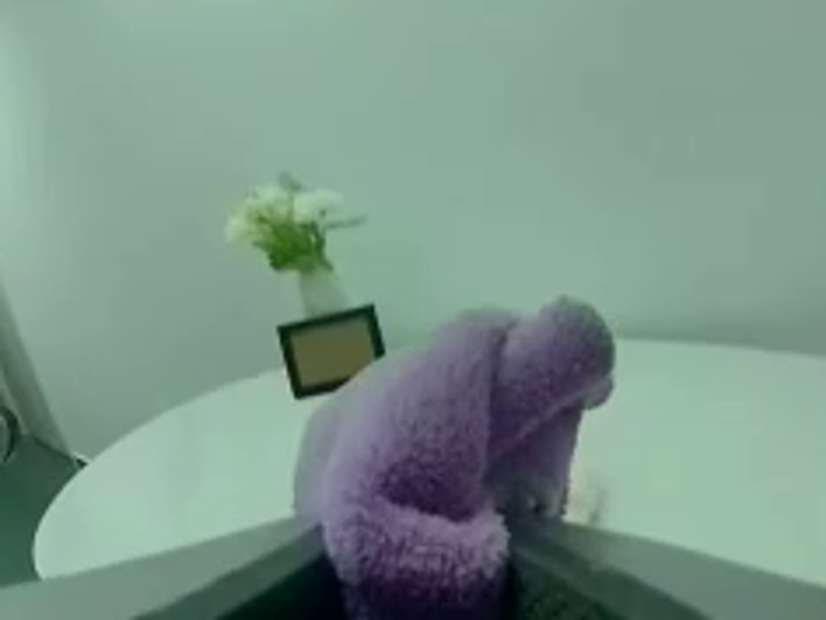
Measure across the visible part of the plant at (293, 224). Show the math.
True size ≈ 12.8 cm
Endpoints: (251, 194), (325, 247)
Size in pixels = sqrt((325 - 251)^2 + (247 - 194)^2) = 91 px
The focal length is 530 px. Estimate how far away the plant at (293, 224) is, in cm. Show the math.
Distance from the camera = focal length * true size / size in pixels = 530 * 12.8 / 91 = 74.5 cm
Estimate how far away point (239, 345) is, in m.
1.152
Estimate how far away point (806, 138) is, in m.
0.535
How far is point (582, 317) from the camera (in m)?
0.106
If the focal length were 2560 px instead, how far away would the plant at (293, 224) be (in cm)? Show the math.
Distance from the camera = focal length * true size / size in pixels = 2560 * 12.8 / 91 = 360.1 cm
